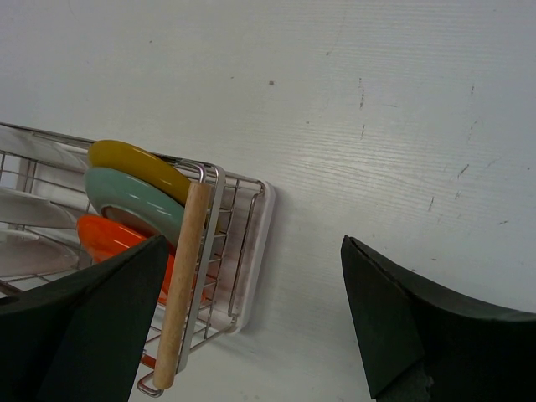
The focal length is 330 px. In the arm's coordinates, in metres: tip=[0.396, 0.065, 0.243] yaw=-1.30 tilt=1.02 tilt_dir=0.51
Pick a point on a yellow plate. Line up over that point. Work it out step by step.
Yellow plate: pixel (112, 154)
Going straight down, the gripper lands at: (339, 238)
Gap right in the picture ≈ -0.166 m
Gap up in the picture ≈ 0.072 m
Picture right, in the arm's axes = (cos(yaw), sin(yaw)) = (cos(-1.30), sin(-1.30)) = (0.267, -0.964)
Picture up, in the arm's axes = (-sin(yaw), cos(yaw)) = (0.964, 0.267)
Move = gap right × picture right + gap up × picture up = -0.166 × (0.267, -0.964) + 0.072 × (0.964, 0.267) = (0.025, 0.179) m
Target = tip + move = (0.396, 0.065) + (0.025, 0.179) = (0.421, 0.244) m
Distance to move = √(0.025² + 0.179²) = 0.181 m
Lined up to begin with (within 0.02 m)? 0.181 ≥ 0.02, so no
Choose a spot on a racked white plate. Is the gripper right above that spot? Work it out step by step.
Racked white plate: pixel (19, 142)
Going straight down, the gripper lands at: (339, 238)
Gap right in the picture ≈ -0.296 m
Gap up in the picture ≈ 0.096 m
Picture right, in the arm's axes = (cos(yaw), sin(yaw)) = (cos(-1.30), sin(-1.30)) = (0.267, -0.964)
Picture up, in the arm's axes = (-sin(yaw), cos(yaw)) = (0.964, 0.267)
Move = gap right × picture right + gap up × picture up = -0.296 × (0.267, -0.964) + 0.096 × (0.964, 0.267) = (0.014, 0.311) m
Target = tip + move = (0.396, 0.065) + (0.014, 0.311) = (0.410, 0.376) m
Distance to move = √(0.014² + 0.311²) = 0.311 m
Lined up (within 0.02 m)? 0.311 ≥ 0.02, so no
